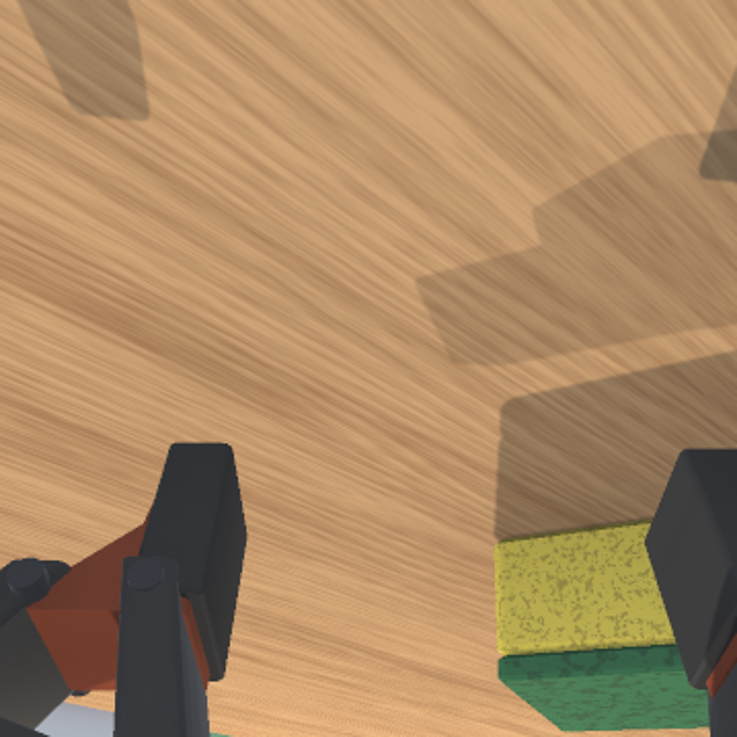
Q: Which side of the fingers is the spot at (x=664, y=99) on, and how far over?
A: 2.2 cm right
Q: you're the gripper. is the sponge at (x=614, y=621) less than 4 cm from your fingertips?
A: no
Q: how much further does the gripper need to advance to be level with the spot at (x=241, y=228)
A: 2.1 cm
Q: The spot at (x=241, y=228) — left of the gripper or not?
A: yes
